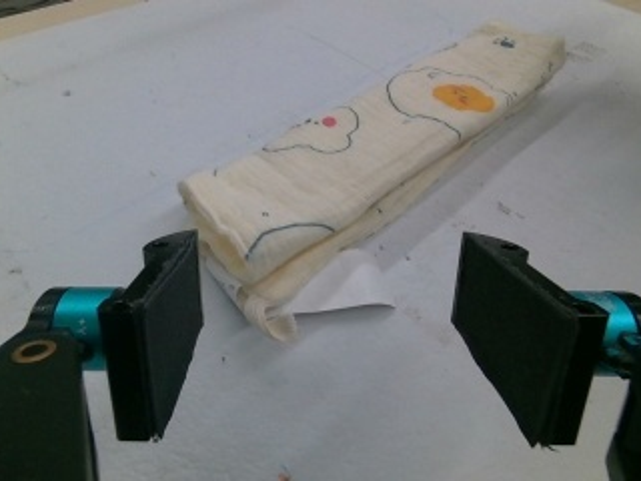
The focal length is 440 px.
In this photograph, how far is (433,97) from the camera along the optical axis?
270 millimetres

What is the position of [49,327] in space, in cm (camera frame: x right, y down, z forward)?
(-4.8, 1.5, 7.2)

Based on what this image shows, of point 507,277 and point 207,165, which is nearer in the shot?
point 507,277

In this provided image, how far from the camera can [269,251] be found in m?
0.17

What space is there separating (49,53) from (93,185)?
15.1cm

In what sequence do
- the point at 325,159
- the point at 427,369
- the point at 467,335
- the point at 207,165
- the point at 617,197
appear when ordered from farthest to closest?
the point at 617,197, the point at 207,165, the point at 325,159, the point at 427,369, the point at 467,335

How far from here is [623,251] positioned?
249 millimetres

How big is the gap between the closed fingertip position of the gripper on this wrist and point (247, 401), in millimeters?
83

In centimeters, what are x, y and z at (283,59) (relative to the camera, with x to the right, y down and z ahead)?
(-2.9, -14.1, 33.5)

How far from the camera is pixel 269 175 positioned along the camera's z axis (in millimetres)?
210

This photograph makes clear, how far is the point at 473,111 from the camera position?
0.869ft

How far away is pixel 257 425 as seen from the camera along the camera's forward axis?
6.40 inches

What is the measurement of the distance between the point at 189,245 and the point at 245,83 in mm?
241

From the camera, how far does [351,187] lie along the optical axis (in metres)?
0.21

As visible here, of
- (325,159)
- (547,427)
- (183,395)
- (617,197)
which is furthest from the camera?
(617,197)

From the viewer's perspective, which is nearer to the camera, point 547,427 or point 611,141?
point 547,427

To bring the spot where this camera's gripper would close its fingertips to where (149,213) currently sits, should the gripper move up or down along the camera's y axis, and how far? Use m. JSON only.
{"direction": "up", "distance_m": 0.022}

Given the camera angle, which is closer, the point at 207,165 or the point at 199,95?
the point at 207,165

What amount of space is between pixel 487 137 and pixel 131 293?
0.928 feet

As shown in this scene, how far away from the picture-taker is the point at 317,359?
0.18 m

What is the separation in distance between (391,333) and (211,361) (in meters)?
0.08

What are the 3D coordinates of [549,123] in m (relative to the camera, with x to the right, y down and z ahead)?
(0.163, -0.084, 0.323)

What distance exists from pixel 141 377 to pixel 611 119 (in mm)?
379

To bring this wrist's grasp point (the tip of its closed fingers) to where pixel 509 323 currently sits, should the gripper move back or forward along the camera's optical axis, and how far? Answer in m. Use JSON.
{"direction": "back", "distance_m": 0.026}

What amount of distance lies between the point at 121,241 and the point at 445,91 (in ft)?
0.69

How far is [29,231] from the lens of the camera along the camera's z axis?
0.20 meters

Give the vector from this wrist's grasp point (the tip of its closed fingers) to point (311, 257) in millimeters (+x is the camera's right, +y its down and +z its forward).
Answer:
(-5, 0, 82)
